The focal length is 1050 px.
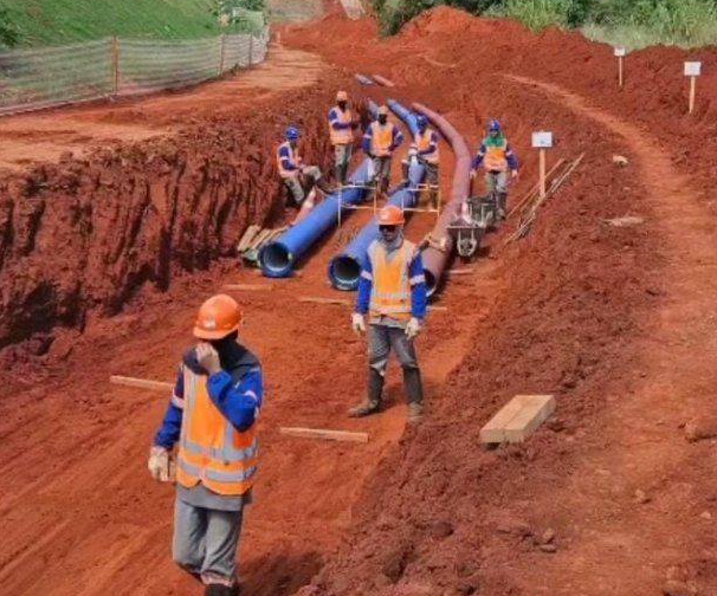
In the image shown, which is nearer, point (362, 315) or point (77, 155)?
point (362, 315)

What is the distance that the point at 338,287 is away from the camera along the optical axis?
14472mm

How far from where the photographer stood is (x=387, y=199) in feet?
61.0

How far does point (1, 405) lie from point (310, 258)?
6566 mm

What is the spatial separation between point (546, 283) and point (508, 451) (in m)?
5.18

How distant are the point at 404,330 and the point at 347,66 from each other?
103 ft

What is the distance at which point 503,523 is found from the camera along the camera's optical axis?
565cm

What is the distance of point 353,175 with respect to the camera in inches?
831

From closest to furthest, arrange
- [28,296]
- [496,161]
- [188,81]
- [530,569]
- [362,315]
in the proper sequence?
[530,569] → [362,315] → [28,296] → [496,161] → [188,81]

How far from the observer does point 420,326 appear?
9.58m

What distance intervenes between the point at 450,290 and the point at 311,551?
7119 millimetres

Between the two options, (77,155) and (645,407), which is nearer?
(645,407)

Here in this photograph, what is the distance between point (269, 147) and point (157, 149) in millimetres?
3700

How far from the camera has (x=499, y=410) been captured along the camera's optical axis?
7542mm

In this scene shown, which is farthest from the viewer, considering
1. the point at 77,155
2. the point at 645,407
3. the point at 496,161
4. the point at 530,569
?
the point at 496,161

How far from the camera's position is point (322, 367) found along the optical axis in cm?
1195

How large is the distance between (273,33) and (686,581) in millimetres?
57762

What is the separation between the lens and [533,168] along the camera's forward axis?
2155cm

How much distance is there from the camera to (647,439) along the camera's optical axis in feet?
22.3

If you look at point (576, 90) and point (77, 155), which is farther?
point (576, 90)

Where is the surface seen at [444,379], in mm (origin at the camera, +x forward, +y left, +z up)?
(11256, -922, -871)

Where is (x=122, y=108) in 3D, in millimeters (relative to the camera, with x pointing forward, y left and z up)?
(20485, 4583, 3689)

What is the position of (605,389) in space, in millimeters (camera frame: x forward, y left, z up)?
(7670, -1813, -674)
